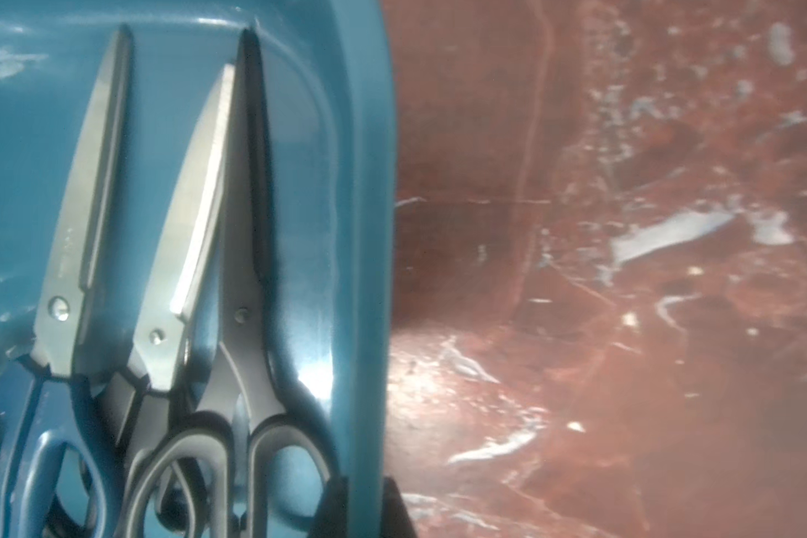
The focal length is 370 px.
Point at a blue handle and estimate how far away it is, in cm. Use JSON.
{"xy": [66, 425], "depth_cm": 12.7}
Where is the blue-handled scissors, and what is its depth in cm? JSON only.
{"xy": [41, 400], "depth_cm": 12.8}
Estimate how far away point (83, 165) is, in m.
0.120
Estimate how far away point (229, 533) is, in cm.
13.4
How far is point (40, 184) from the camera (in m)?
0.126
